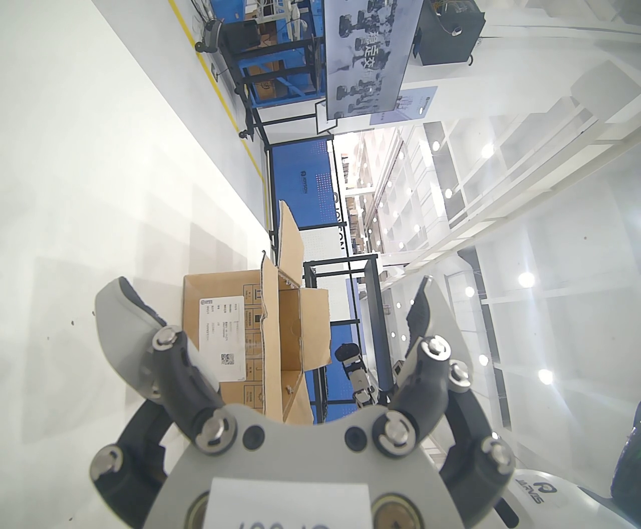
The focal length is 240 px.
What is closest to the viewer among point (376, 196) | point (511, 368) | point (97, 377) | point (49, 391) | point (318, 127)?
point (49, 391)

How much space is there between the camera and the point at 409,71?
116.01 inches

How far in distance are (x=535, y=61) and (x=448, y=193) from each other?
2.363m

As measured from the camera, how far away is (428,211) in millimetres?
5095

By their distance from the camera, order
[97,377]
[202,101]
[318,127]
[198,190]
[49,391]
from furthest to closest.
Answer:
[318,127], [202,101], [198,190], [97,377], [49,391]

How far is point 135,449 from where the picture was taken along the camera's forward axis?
66mm

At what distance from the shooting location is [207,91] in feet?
6.289

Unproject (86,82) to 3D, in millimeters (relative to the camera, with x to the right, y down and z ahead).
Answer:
(-238, -202, 235)

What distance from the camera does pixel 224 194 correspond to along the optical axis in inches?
23.32

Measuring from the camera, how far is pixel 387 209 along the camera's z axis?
5750 mm

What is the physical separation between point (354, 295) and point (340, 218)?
1.148 meters

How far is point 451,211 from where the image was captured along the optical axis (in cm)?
480.0

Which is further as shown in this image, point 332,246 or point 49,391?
point 332,246

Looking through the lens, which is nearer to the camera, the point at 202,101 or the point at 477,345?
the point at 202,101

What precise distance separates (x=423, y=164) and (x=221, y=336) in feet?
18.391

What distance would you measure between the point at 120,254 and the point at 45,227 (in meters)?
0.085

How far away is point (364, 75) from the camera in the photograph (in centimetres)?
236.2

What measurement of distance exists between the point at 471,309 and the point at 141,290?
573.4 centimetres

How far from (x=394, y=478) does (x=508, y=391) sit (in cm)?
584.5

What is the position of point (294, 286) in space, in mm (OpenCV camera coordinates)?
(-30, 46, 610)

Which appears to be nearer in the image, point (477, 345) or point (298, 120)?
point (298, 120)

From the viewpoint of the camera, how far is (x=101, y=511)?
0.671ft

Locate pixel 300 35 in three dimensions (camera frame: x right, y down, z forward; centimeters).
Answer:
(-5.9, -232.6, 226.6)
